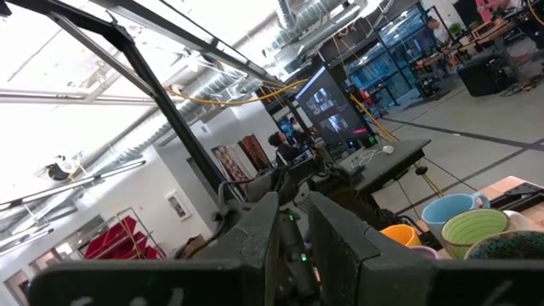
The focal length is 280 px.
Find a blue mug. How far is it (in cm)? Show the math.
Pixel: (454, 204)
Edge pixels: (430, 229), (472, 194)
Size in the image = √((472 - 430)² + (229 - 194)²) = 55 px
True size ≈ 9.2 cm
Depth = focal length × true size / size in the image = 280 × 9.2 / 55 = 46.8 cm
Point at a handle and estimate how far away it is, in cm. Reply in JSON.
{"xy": [474, 196], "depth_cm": 47.0}
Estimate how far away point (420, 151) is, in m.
1.156
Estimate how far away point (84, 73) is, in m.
2.963
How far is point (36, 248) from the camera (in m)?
4.533
